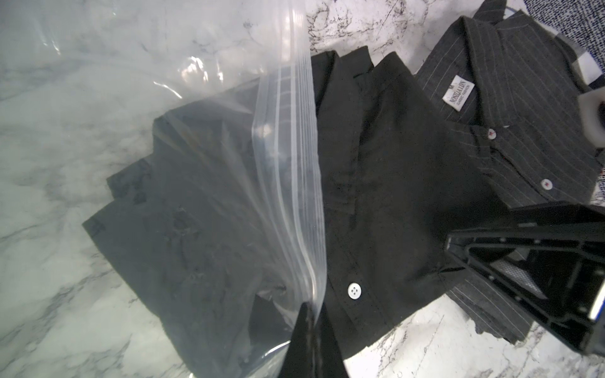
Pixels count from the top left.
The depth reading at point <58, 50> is 16.3 centimeters.
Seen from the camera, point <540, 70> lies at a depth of 23.9 centimeters.
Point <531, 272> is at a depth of 11.4 centimeters.
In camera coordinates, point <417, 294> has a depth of 17.0 centimeters.
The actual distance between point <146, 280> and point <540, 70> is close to 44.0 centimeters.
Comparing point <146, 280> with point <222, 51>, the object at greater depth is point <222, 51>.
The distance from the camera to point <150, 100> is 17.8 centimeters.
